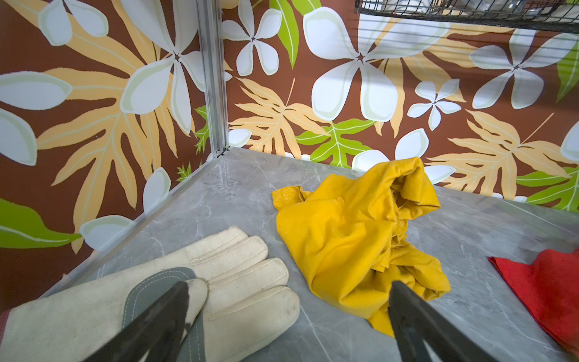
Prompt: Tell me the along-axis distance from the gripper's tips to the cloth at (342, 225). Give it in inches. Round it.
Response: 5in

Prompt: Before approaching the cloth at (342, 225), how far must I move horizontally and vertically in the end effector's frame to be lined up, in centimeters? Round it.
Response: 7cm to the right / 7cm down

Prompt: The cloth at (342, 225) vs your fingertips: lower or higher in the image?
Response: higher

